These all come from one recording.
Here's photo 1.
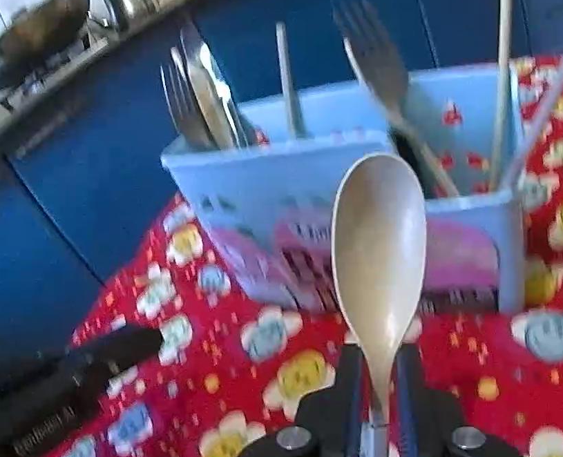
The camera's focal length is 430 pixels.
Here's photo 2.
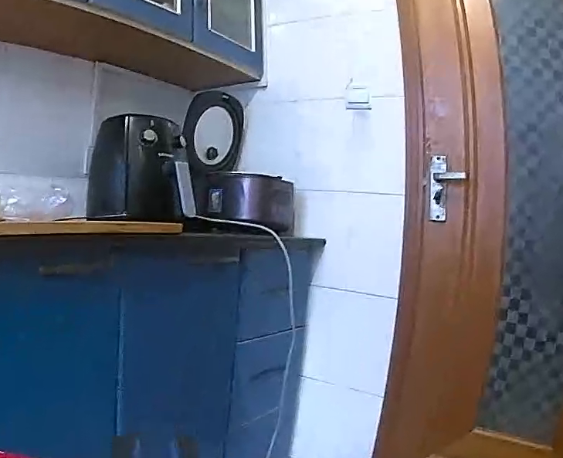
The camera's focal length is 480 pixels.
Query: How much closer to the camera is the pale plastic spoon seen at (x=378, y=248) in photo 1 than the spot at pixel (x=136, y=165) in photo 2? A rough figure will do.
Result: 0.96 m
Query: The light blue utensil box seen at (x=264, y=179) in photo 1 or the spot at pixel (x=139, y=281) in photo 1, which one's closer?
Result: The light blue utensil box seen at (x=264, y=179) in photo 1
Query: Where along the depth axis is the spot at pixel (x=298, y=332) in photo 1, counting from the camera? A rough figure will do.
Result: Approx. 0.24 m
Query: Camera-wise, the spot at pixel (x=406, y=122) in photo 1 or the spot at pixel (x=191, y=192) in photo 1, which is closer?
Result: The spot at pixel (x=406, y=122) in photo 1
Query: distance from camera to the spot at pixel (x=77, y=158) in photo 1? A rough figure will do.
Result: Approx. 0.65 m
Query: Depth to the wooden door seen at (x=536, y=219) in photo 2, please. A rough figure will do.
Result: Approx. 1.15 m
